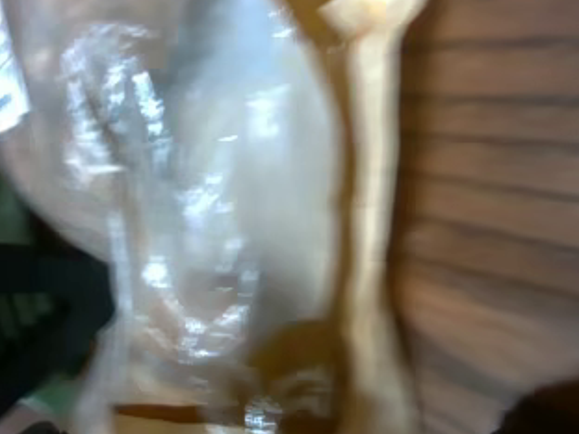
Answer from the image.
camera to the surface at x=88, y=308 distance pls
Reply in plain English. Depth: 15.2 cm.
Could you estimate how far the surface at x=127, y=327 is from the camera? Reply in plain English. Roughly 13.7 cm from the viewpoint.
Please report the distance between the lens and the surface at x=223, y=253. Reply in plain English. About 12.2 cm.
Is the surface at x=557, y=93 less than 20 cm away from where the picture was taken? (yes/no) Yes
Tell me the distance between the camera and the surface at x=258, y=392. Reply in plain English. The camera is 12.7 cm from the surface at x=258, y=392.
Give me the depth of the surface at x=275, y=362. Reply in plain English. 12.4 cm or so.
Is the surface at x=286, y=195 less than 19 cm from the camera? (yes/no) Yes
